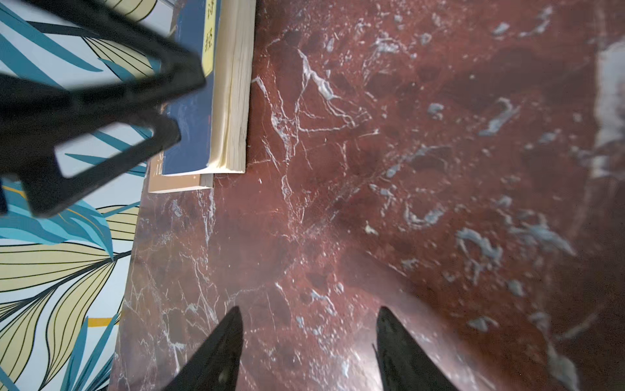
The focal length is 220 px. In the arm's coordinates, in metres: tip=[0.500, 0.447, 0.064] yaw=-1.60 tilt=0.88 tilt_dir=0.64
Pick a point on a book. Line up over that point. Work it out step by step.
Book: at (213, 23)
Going straight down, the gripper lands at: (351, 296)
Error right in the image ≈ -0.104 m
Error up in the image ≈ 0.202 m
Image right, in the arm's axes = (cos(yaw), sin(yaw)) = (cos(-1.60), sin(-1.60)) = (-0.029, -1.000)
Image up, in the arm's axes = (-sin(yaw), cos(yaw)) = (1.000, -0.029)
Move = error right · image right + error up · image up = -0.104 · (-0.029, -1.000) + 0.202 · (1.000, -0.029) = (0.205, 0.098) m
Goal = tip + move = (0.500, 0.447) + (0.205, 0.098) = (0.705, 0.545) m
Length of the move = √(0.205² + 0.098²) = 0.227 m
Lined up before the move (within 0.02 m)? 0.227 ≥ 0.02, so no
